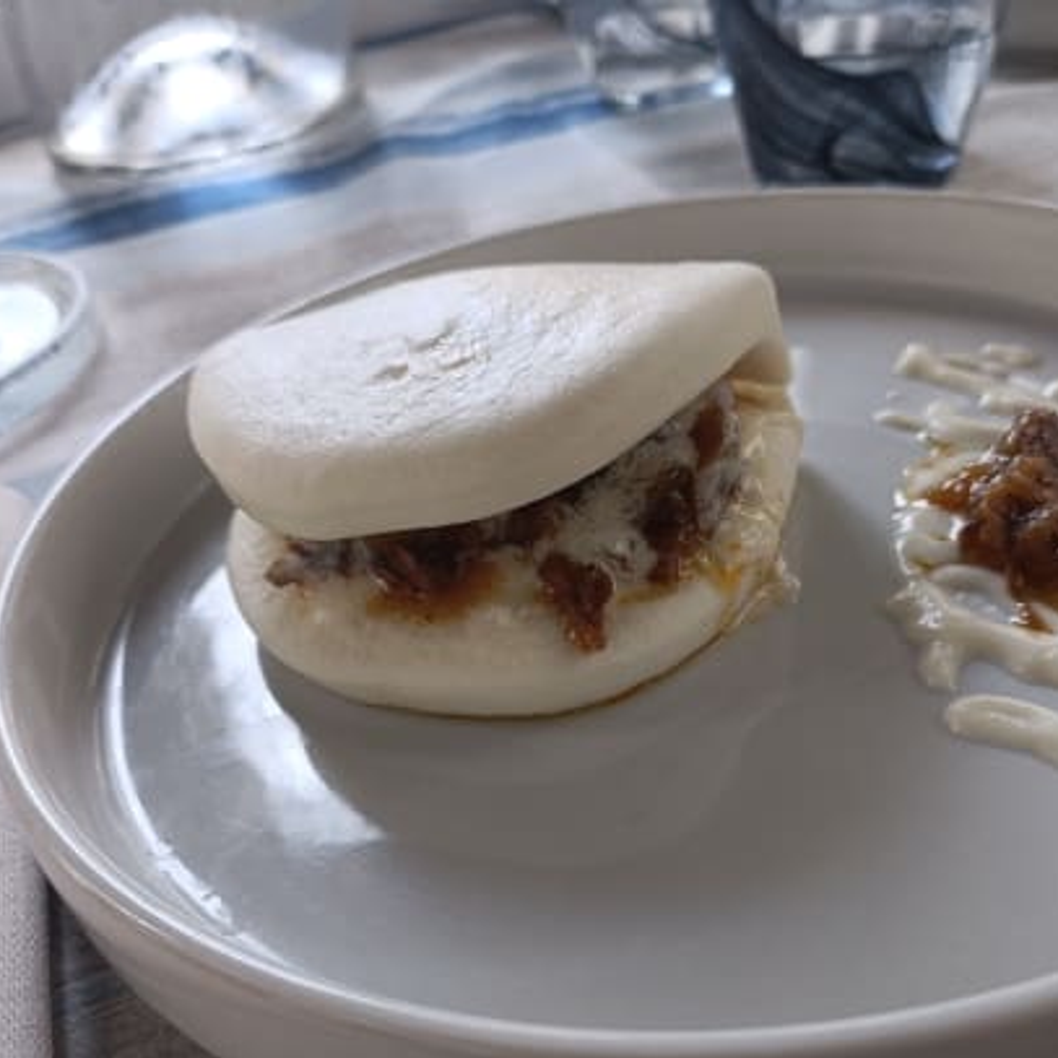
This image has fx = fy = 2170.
Say the depth of the bun top half at (469,388). (in centimeters) A rough figure will do. Answer in a sentence.
The camera sees the bun top half at (469,388) at a depth of 34 cm.
Where along the depth axis is the bun bottom half at (523,625), counting from the camera, in centimeters? A rough figure will do. Answer in a sentence.
Relative to the camera, the bun bottom half at (523,625) sits at a depth of 35 cm.
From the camera's point of view, is pixel (487,331) or pixel (879,219) farther away? Answer in a sentence.
Out of pixel (879,219) and pixel (487,331), the one further from the camera is pixel (879,219).
i need the depth for the shredded beef filling at (552,534)
(in centimeters) A rough figure will do. Answer in a sentence.
The shredded beef filling at (552,534) has a depth from the camera of 36 cm.
At what distance from the camera does pixel (510,617) appear, in centimeters? A rough figure will do. Answer in a sentence.
Pixel (510,617) is at a depth of 35 cm.
Between the shredded beef filling at (552,534) and the bun top half at (469,388), what's the distance, in centimeters? A rough figure will do. Answer in a sentence.
The straight-line distance between the shredded beef filling at (552,534) and the bun top half at (469,388) is 3 cm.
Tell me the distance from the camera to pixel (583,599). (in centimeters) A rough figure will do. Answer in a sentence.
Measured from the camera, pixel (583,599) is 35 cm away.
